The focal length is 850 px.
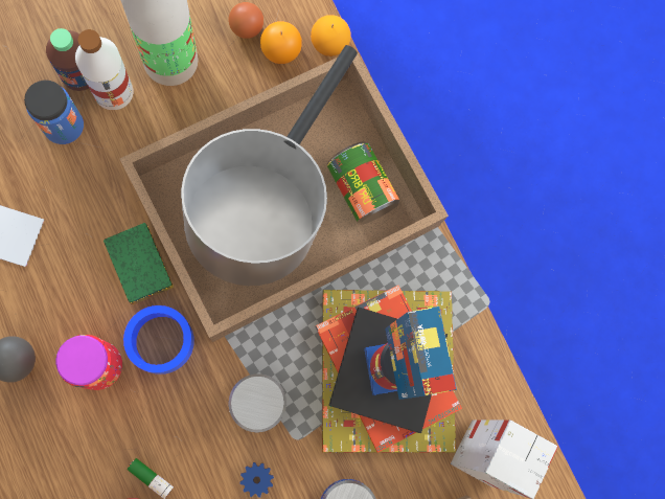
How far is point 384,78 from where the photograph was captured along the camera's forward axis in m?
2.193

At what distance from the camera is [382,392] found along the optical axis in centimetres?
122.3

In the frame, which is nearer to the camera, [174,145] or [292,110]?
[174,145]

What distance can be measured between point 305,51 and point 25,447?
2.472 feet

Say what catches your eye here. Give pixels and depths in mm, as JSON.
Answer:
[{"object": "pot", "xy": [258, 197], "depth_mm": 1286}, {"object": "ball", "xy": [10, 359], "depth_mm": 1204}, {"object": "tile", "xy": [10, 235], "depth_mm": 1299}, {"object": "jar", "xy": [89, 362], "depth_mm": 1155}]

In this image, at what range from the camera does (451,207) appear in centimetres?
213.9

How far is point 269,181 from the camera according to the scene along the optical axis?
1297 mm

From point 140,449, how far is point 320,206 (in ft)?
1.469

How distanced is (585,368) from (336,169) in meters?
1.079

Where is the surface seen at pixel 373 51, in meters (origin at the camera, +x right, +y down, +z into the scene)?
(0.107, -0.514, 2.205)

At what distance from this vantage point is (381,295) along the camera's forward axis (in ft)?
4.250

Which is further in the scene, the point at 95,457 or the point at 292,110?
the point at 292,110

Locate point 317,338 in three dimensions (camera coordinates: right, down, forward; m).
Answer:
(-0.023, 0.137, 1.307)

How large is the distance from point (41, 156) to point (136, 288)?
0.267 metres

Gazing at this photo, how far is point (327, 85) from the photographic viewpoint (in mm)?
1220

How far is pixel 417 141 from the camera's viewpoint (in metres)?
2.166

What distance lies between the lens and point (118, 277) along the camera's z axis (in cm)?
127.6

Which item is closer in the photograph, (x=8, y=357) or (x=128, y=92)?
(x=8, y=357)
